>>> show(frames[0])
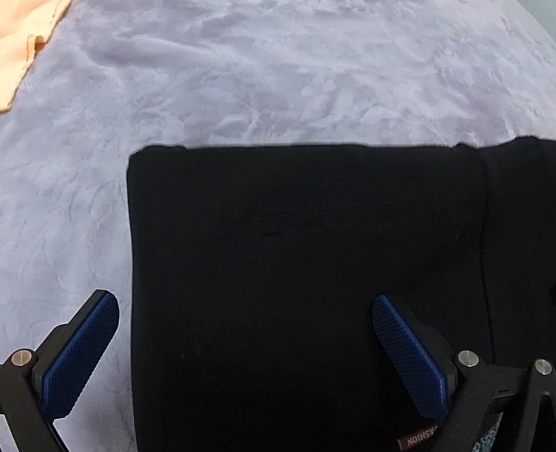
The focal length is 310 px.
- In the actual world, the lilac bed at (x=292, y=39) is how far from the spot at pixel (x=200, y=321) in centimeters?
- roughly 24.3 centimetres
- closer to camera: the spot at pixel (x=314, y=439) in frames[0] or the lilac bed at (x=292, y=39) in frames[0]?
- the spot at pixel (x=314, y=439) in frames[0]
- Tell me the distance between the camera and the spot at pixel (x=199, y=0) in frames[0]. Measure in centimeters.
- roughly 24.6 centimetres
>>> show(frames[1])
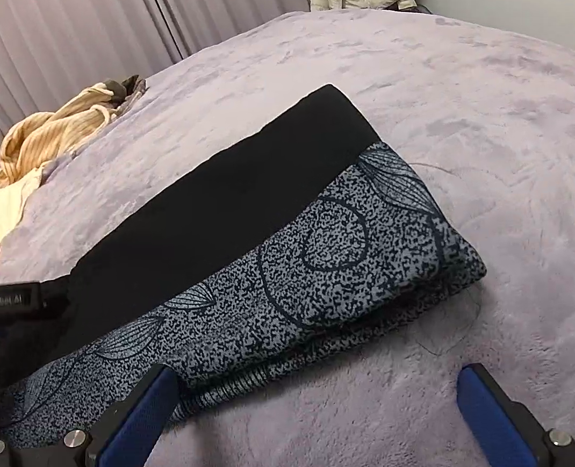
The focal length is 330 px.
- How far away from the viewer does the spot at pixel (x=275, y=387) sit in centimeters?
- roughly 10.9 centimetres
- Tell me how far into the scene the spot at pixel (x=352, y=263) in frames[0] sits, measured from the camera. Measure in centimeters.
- roughly 15.3 centimetres
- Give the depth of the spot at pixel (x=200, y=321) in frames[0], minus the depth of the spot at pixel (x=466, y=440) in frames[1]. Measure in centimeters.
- 5.7 centimetres
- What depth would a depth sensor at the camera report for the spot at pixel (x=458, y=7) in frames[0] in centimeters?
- roughly 31.8 centimetres
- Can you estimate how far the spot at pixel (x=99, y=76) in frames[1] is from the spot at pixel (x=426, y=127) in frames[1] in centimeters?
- roughly 204.5 centimetres
